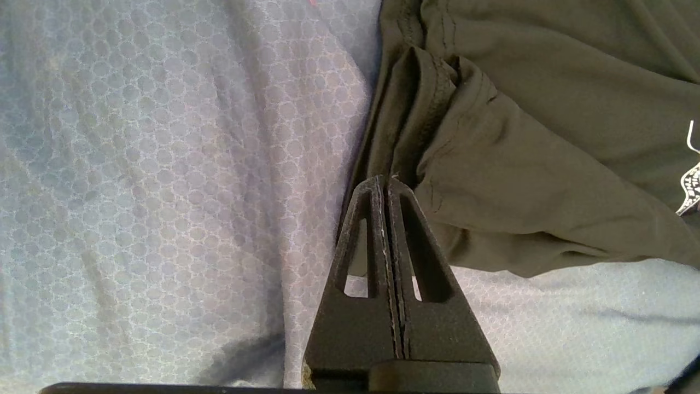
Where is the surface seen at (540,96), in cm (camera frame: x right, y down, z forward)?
(12.5, -6.9, 23.0)

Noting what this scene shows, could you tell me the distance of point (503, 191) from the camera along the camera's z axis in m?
0.212

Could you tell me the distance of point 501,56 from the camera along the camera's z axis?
20.3 cm

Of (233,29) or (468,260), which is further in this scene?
(468,260)

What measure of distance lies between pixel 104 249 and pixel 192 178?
0.169 feet

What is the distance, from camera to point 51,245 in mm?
161

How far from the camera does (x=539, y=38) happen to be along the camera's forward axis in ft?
0.692

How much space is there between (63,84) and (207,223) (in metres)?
0.085

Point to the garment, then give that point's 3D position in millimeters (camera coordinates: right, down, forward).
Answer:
[491, 163], at (83, -23, 205)

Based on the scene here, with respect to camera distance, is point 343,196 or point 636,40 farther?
point 636,40

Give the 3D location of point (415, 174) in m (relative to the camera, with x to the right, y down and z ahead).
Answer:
(0.034, -0.015, 0.184)

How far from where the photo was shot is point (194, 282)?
17.6 cm

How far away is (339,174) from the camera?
7.12 inches

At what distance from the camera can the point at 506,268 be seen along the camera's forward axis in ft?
0.769

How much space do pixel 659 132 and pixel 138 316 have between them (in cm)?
39.8

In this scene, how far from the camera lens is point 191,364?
7.25 inches

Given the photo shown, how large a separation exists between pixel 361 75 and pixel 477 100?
60 millimetres
